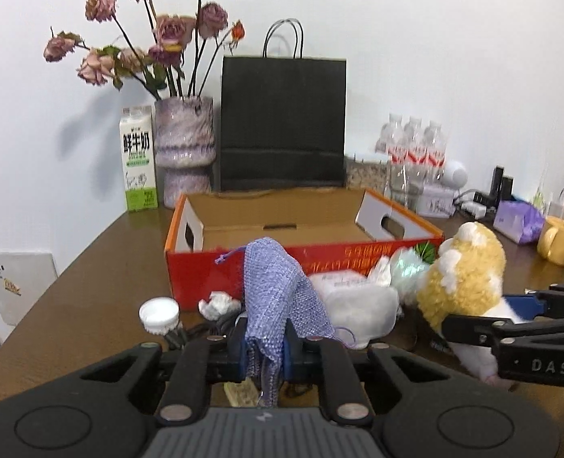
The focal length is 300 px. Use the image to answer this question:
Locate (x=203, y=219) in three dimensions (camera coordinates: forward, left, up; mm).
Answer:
(499, 133, 18)

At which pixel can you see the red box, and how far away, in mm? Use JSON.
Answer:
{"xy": [349, 255], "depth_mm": 314}

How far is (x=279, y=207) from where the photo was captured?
0.523 m

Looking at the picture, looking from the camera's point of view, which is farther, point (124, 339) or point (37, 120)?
point (37, 120)

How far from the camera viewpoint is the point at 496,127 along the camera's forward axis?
723 millimetres

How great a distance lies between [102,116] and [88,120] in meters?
0.046

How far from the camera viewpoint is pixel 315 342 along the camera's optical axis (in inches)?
3.89

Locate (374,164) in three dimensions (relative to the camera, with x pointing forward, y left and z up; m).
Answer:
(0.632, -0.202, 0.142)

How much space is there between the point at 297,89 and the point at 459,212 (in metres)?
0.511

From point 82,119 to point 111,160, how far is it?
5.80 inches

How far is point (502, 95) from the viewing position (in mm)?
683

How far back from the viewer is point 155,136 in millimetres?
583

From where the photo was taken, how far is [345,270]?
320 mm

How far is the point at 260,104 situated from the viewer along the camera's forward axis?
1.880ft

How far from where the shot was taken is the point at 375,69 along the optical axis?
655 millimetres

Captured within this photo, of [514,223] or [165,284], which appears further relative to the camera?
[514,223]

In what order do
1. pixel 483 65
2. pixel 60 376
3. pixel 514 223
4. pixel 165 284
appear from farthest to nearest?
pixel 483 65
pixel 514 223
pixel 165 284
pixel 60 376

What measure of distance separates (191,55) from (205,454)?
2.433 feet

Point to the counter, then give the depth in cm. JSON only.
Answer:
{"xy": [78, 303], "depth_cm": 29.6}

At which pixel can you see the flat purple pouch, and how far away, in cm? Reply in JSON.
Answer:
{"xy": [280, 303], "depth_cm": 13.3}
